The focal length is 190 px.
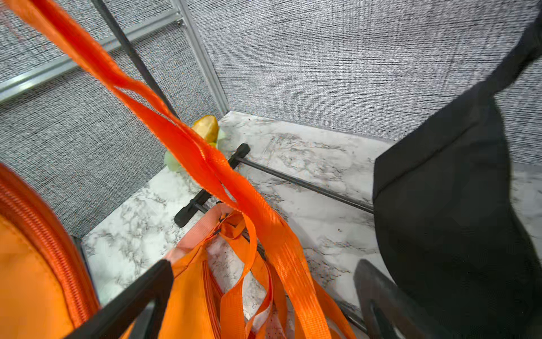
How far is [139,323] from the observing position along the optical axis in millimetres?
78

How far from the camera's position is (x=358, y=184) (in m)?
0.465

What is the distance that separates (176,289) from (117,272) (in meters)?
0.276

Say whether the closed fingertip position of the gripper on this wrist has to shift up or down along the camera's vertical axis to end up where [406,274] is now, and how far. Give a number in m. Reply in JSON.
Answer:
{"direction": "down", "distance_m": 0.089}

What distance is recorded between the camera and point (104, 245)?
1.840 feet

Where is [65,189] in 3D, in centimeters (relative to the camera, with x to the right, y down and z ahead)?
(-62.4, 7.1, 59.1)

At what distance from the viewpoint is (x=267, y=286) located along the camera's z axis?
0.359 m

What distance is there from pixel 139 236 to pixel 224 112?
2.033 feet

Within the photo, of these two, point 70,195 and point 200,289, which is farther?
point 70,195

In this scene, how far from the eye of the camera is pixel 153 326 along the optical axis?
0.260 feet

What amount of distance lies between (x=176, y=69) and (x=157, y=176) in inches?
15.80

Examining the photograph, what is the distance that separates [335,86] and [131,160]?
75.2 cm

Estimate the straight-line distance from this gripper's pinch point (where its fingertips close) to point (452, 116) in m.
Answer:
0.189

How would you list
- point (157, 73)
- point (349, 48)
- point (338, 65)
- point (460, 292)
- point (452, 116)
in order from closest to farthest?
point (452, 116), point (460, 292), point (349, 48), point (338, 65), point (157, 73)

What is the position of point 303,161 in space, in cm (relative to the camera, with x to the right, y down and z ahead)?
(11.6, -1.1, 57.1)

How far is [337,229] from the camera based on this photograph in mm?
405

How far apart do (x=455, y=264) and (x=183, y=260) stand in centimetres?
40.8

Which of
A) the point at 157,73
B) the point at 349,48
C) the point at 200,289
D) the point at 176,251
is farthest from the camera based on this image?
the point at 157,73

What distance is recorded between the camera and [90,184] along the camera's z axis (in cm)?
63.6

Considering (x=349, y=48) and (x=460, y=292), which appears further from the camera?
(x=349, y=48)

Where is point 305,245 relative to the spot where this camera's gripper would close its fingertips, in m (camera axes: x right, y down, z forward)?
(0.087, 0.108, 0.307)

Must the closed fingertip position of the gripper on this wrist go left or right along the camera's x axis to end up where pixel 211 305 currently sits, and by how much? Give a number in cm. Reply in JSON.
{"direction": "left", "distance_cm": 9.3}

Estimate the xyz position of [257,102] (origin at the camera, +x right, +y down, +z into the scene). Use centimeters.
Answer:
(-3.1, -24.8, 80.2)

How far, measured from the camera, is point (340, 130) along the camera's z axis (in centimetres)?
61.9

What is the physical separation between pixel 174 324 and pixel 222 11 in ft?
2.537

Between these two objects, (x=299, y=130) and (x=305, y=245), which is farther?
(x=299, y=130)

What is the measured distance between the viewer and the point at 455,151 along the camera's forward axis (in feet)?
0.521
